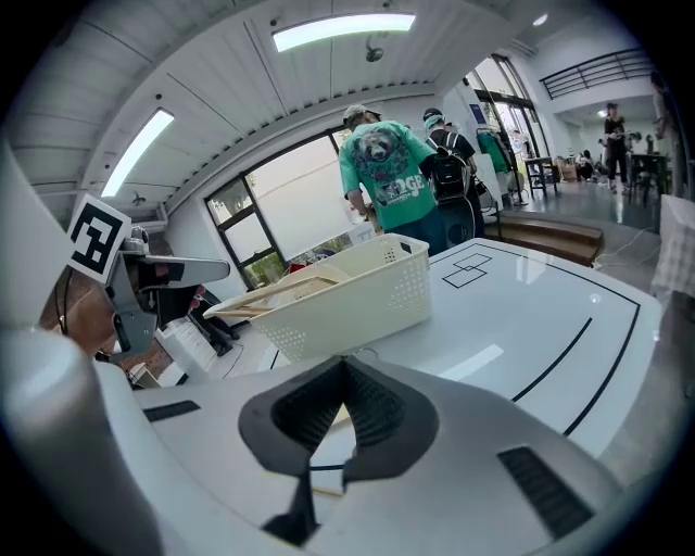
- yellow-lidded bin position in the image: No yellow-lidded bin in this image
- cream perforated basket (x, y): (349, 292)
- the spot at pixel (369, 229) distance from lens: 2.3 m
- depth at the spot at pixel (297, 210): 2.8 m
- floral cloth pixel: Floral cloth not found
